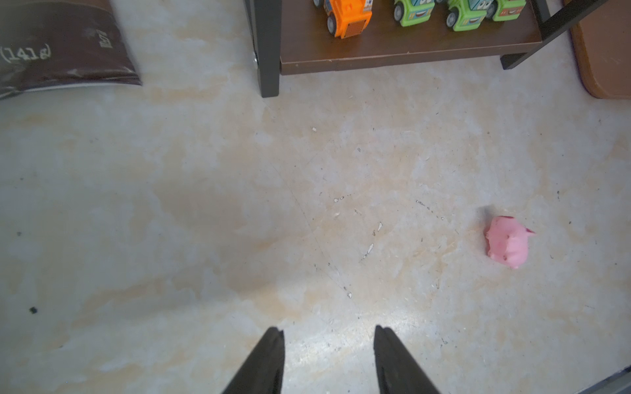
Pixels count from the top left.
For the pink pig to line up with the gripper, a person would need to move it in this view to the left.
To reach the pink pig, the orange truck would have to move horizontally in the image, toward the right.
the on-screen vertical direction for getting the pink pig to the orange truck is up
